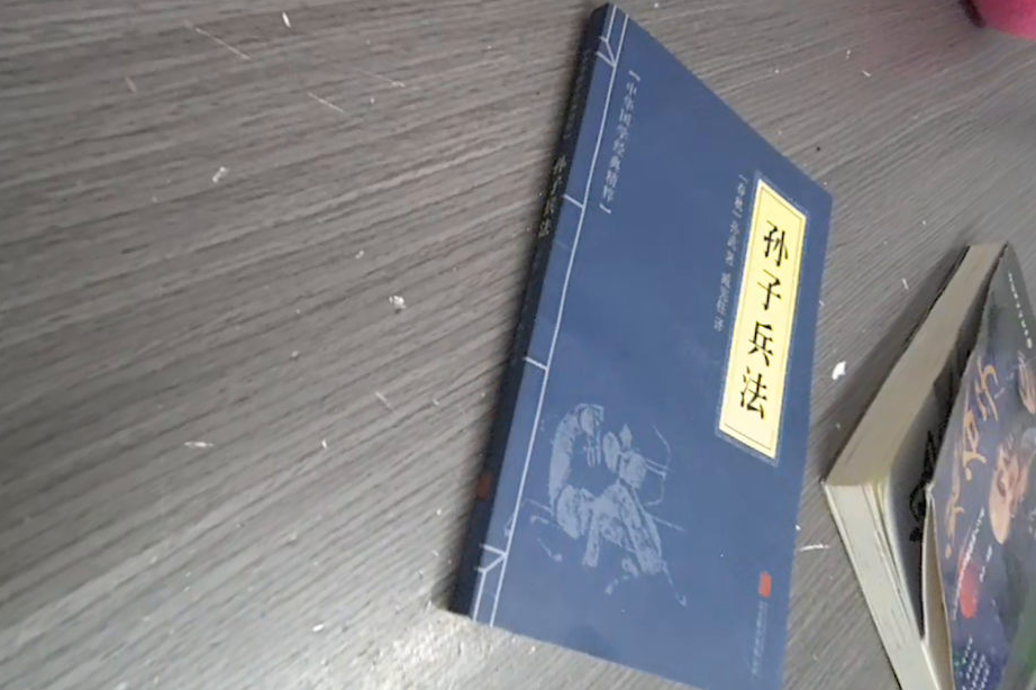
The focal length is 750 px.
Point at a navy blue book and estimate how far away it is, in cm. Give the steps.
Position in the image: (642, 487)
Endpoints: (612, 659), (738, 115)
Apparent size = √((738 - 612)² + (659 - 115)²) = 558 px
Real size ≈ 18.6 cm
Distance from the camera = focal length · real size / apparent size = 750 · 18.6 / 558 = 25.0 cm
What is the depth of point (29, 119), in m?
0.150
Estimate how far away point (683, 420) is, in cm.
24.7
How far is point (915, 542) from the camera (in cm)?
31.1
